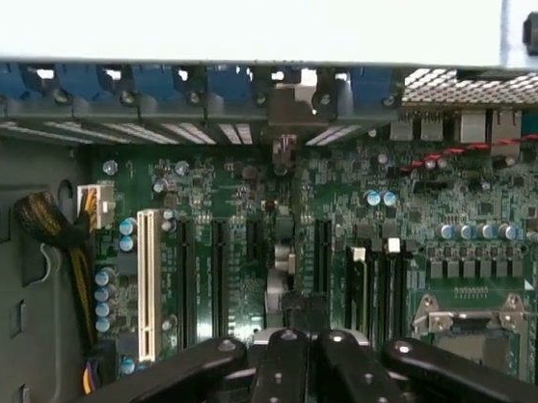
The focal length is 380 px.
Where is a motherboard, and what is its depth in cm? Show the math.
Pixel: (422, 253)
Edges: (96, 248), (537, 255)
Size in the image = √((537 − 96)² + (255 − 248)²) = 441 px
True size ≈ 27.4 cm
Distance from the camera = focal length × true size ÷ size in the image = 380 × 27.4 ÷ 441 = 23.6 cm
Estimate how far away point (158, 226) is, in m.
0.219
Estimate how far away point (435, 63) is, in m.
0.080
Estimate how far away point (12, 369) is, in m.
0.163
